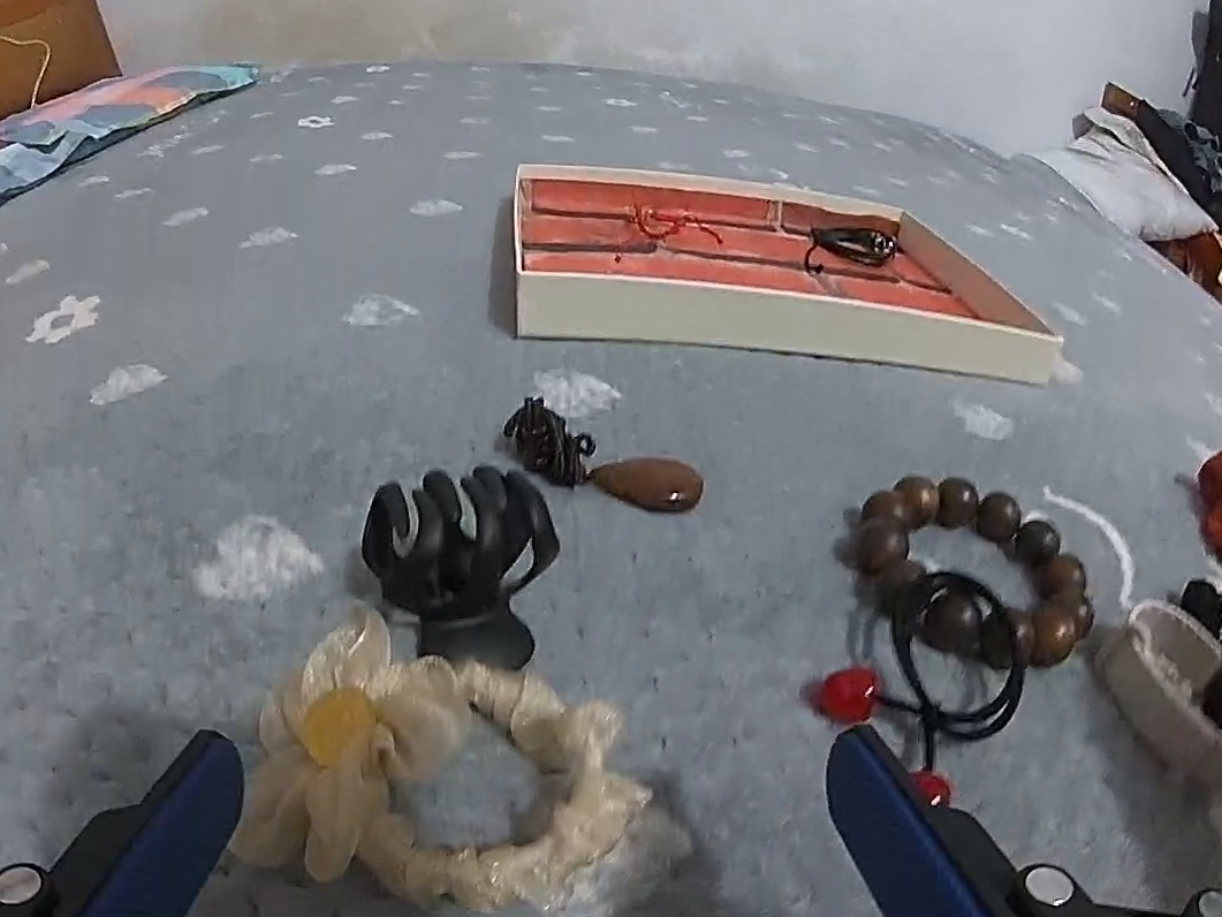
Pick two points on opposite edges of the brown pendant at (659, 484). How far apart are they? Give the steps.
Physical span ≈ 3.9 cm
Opposite edges: (592, 484), (704, 484)
Apparent span = 704 - 592 = 112 px
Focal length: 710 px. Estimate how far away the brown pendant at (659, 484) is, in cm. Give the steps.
Distance = focal length · physical span / apparent span = 710 · 3.9 / 112 = 24.7 cm
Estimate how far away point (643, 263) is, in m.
0.422
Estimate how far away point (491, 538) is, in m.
0.175
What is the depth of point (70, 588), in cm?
19.4
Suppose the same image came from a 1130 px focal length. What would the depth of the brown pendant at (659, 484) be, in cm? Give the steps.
Distance = focal length · physical span / apparent span = 1130 · 3.9 / 112 = 39.3 cm
